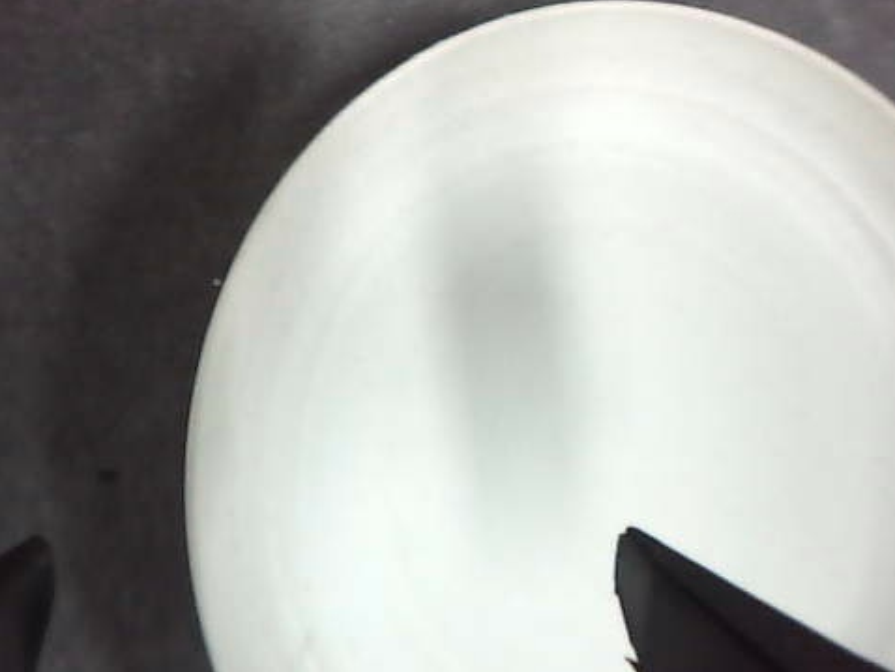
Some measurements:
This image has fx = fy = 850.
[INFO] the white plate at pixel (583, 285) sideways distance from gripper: right 58 millimetres
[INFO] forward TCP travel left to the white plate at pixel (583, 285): 94 millimetres
